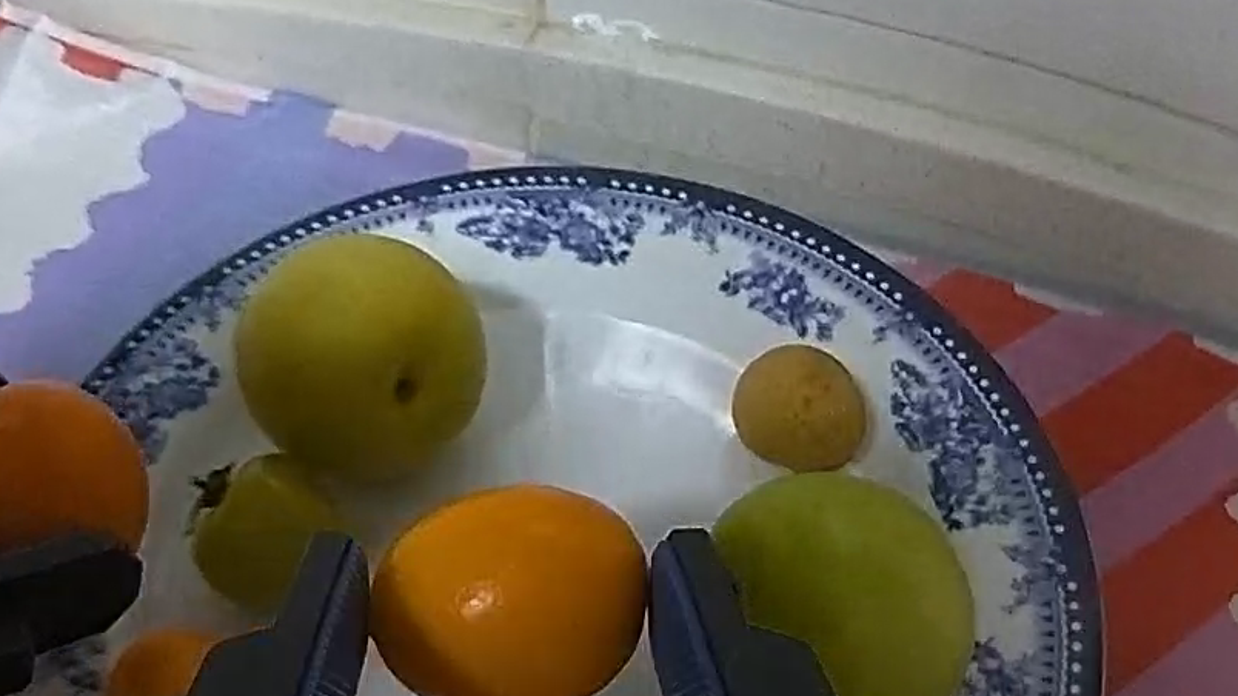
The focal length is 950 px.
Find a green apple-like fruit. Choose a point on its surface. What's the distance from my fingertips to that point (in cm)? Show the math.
Where the fingertips would meet: at (515, 561), depth ~ 12.9 cm
Green apple-like fruit: at (361, 342), depth ~ 16.7 cm
Ahead = object depth - fingertip depth = 16.7 - 12.9 = 3.8 cm
Right of the fingertips ~ -2.7 cm
Down from the fingertips ~ -2.9 cm
Distance = sqrt(ahead**2 + right**2 + down**2) = sqrt(3.8**2 + (-2.7)**2 + (-2.9)**2) = 5.5 cm
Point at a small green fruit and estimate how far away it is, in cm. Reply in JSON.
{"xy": [259, 508], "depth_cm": 16.1}
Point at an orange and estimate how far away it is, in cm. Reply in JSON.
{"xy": [515, 599], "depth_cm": 11.0}
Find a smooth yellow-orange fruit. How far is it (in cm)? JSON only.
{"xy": [156, 669], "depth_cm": 13.7}
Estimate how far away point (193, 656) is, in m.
0.138
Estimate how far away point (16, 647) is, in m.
0.110
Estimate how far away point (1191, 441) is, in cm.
18.2
